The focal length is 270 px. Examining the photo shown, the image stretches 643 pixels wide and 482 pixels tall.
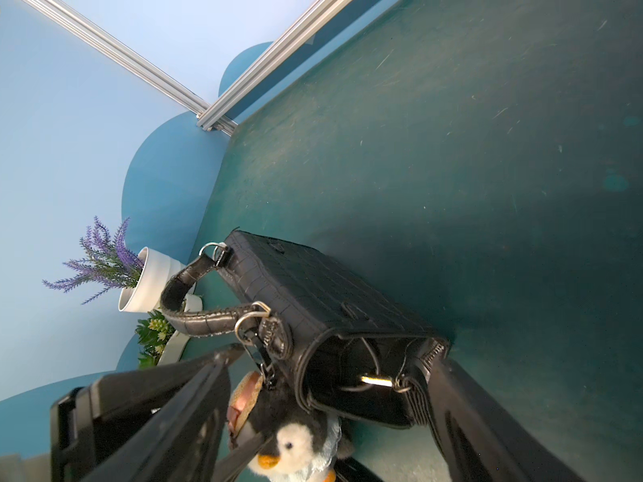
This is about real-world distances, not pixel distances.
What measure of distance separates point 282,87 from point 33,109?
1.845ft

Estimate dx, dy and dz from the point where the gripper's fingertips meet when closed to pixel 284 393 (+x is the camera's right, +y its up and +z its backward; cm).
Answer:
(-2.5, -4.6, -8.7)

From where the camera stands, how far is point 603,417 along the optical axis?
6.27 inches

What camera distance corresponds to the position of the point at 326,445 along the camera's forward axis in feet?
0.662

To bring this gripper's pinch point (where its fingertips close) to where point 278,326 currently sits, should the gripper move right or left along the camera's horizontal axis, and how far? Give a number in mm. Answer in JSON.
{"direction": "left", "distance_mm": 27}

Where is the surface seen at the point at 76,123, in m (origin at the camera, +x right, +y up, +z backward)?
(-0.597, 0.268, -0.650)

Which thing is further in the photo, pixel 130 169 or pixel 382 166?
pixel 130 169

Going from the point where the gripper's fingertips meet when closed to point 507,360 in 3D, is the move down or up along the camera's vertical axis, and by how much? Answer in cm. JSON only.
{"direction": "down", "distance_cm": 3.2}

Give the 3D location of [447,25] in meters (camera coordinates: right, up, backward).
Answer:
(0.168, 0.268, -0.356)

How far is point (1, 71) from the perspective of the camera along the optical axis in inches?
22.32

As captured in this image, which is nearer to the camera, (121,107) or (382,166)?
(382,166)

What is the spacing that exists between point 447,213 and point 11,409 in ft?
2.973

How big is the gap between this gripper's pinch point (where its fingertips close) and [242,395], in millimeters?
135

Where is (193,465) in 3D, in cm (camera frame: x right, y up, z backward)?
(-3.4, -5.5, -7.2)

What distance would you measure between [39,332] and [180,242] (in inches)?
13.54

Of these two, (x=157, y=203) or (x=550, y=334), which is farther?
(x=157, y=203)

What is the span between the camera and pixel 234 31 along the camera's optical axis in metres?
0.632

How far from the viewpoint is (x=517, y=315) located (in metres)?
0.202

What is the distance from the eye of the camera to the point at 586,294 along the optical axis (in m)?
0.181

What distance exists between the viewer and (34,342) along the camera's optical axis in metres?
0.596

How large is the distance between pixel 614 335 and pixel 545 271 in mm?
49

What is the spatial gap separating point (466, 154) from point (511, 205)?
71 mm

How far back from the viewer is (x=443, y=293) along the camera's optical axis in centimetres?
24.4

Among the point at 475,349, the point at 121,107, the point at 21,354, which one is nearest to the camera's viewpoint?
the point at 475,349

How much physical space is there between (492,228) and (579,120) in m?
0.102

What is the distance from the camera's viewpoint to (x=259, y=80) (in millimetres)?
664

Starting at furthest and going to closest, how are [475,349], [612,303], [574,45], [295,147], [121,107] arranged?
[121,107]
[295,147]
[574,45]
[475,349]
[612,303]
